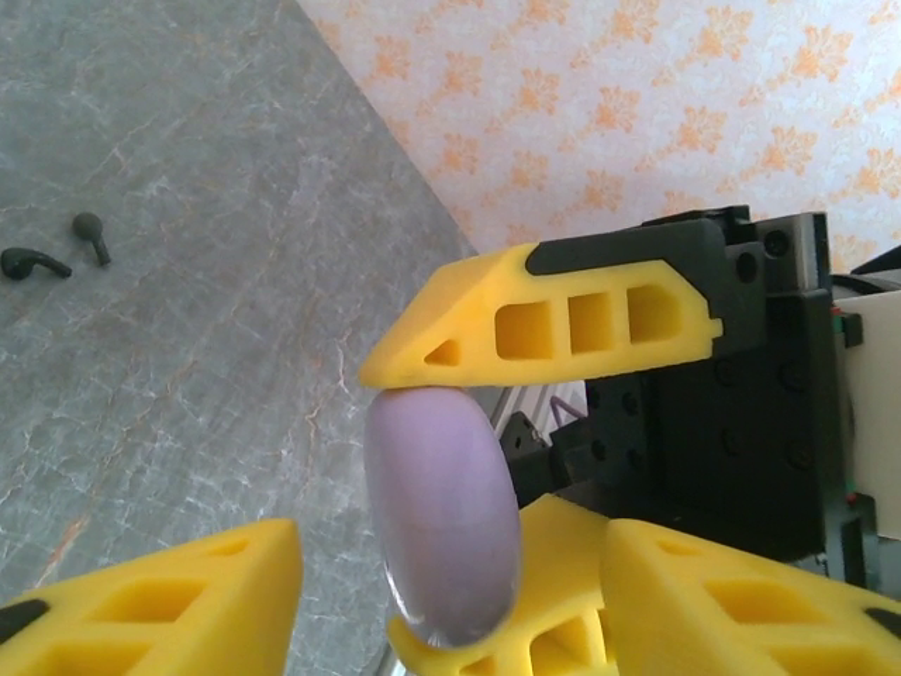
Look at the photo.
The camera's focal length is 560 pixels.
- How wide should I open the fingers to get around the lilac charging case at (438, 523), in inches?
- 0.9 inches
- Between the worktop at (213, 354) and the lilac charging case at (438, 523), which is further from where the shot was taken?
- the worktop
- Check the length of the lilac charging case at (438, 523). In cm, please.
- 4.1 centimetres
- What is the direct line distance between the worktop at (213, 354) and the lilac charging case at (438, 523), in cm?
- 31.3 centimetres
